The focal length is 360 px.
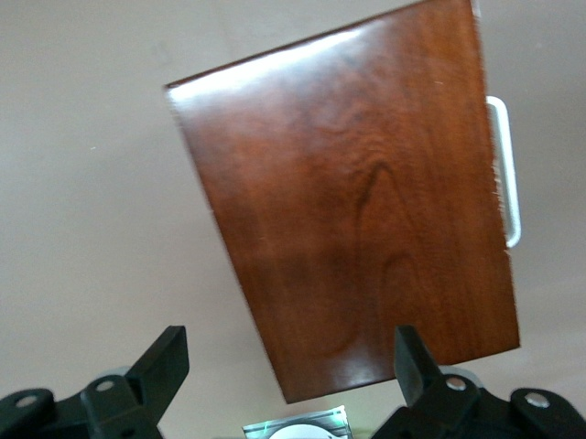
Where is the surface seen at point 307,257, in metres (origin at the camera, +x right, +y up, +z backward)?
(0.011, -0.032, -0.338)

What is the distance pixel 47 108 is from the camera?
1.647 feet

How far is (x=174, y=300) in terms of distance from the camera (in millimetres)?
588

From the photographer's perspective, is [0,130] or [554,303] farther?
[554,303]

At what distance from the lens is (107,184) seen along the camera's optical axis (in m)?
0.533

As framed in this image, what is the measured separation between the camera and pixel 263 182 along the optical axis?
0.317 metres

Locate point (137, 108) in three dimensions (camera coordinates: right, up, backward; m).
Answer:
(-0.225, 0.164, -0.502)

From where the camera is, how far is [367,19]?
11.07 inches

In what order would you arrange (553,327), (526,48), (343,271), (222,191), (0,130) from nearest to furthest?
(222,191), (343,271), (526,48), (0,130), (553,327)

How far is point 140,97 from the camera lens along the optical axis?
0.498 m

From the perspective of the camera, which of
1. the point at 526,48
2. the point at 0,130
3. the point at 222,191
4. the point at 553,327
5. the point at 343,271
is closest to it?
the point at 222,191

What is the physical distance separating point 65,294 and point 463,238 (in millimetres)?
608

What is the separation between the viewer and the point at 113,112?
503mm

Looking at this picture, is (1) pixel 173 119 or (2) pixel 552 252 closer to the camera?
(1) pixel 173 119

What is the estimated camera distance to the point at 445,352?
1.208 ft

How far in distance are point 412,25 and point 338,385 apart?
350mm

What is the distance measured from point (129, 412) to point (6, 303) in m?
0.673

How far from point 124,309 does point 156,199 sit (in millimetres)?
203

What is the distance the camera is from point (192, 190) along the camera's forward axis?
0.536 m

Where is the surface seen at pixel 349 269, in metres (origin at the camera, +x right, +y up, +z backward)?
(0.051, -0.044, -0.341)

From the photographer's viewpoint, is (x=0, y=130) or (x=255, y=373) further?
(x=255, y=373)

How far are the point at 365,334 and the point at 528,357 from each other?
1.405 feet

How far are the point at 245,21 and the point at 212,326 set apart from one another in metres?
0.469
